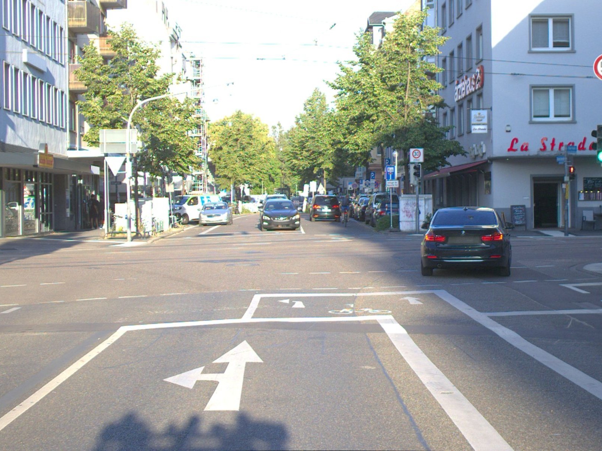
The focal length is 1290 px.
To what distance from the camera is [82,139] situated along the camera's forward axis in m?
64.8

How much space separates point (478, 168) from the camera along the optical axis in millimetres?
65036

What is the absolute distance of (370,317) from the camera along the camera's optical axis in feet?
55.7

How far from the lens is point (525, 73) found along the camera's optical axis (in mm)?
56392

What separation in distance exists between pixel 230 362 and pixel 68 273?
14.8m

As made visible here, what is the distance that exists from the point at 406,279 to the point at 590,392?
13.8 m

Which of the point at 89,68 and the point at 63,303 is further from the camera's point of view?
the point at 89,68

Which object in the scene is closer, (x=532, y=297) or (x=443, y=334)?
(x=443, y=334)

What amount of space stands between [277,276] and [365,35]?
5254cm

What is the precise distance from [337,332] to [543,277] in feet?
34.5

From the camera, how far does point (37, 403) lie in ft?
32.7

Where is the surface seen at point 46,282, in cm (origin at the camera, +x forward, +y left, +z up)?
(2416, 476, -106)

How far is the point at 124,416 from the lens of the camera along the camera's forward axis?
9228 mm

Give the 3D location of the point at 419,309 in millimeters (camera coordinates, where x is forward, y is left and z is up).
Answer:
(18243, -1676, -1178)

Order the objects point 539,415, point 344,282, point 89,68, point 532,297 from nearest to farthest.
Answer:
point 539,415
point 532,297
point 344,282
point 89,68

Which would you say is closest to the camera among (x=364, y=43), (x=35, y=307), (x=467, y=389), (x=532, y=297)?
(x=467, y=389)

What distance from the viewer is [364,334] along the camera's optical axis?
14770 millimetres

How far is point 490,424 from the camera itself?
347 inches

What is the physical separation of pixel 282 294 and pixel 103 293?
3.05 metres

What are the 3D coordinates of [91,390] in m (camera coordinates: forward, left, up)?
(10.59, 1.72, -1.34)

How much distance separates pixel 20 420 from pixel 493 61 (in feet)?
169

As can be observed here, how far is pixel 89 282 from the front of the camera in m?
23.9
